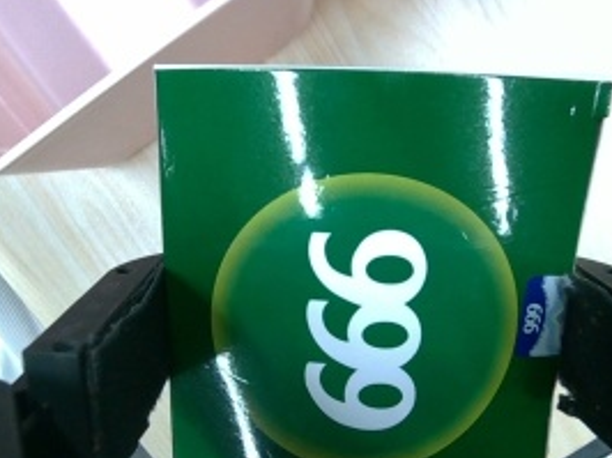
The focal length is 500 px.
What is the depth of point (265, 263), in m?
0.086
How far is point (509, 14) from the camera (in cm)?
26.4
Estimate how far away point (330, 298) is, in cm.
8.6
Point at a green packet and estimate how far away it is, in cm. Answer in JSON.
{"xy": [373, 189], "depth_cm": 8.1}
